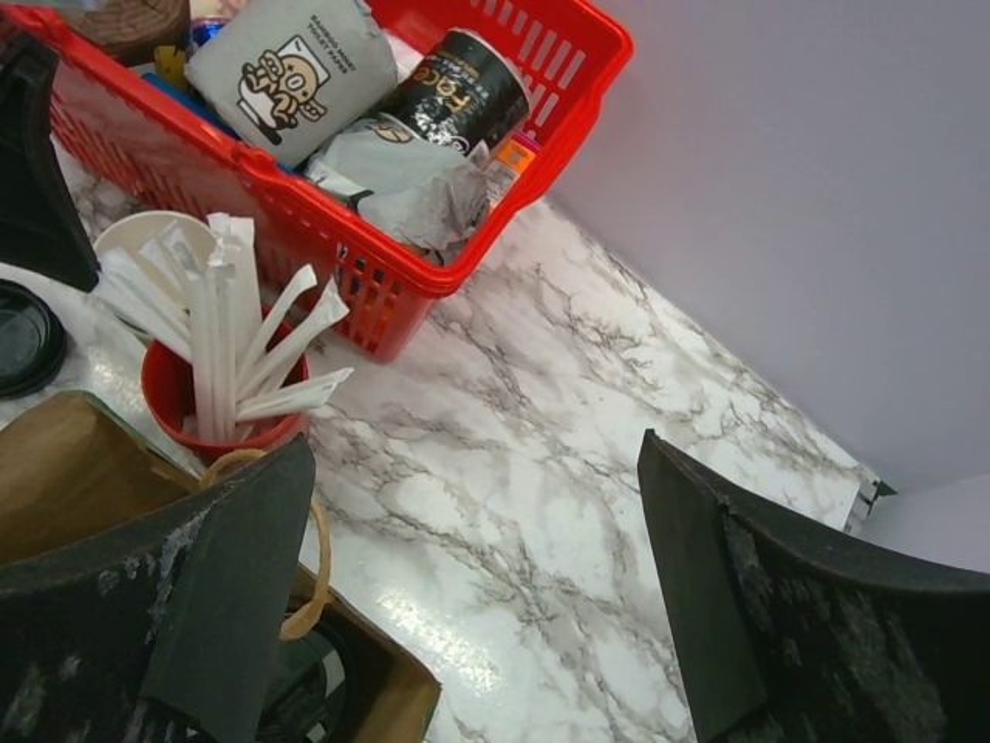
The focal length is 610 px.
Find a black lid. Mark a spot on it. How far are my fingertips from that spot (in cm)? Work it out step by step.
Where the fingertips would meet: at (474, 455), depth ~ 14.9 cm
Black lid: at (33, 333), depth ~ 48.6 cm
Ahead = object depth - fingertip depth = 48.6 - 14.9 = 33.7 cm
Right of the fingertips ~ -37.1 cm
Down from the fingertips ~ -5.3 cm
Total distance = sqrt(ahead**2 + right**2 + down**2) = sqrt(33.7**2 + (-37.1)**2 + (-5.3)**2) = 50.4 cm
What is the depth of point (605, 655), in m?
0.559
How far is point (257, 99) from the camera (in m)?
0.415
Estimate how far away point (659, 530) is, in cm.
13.3
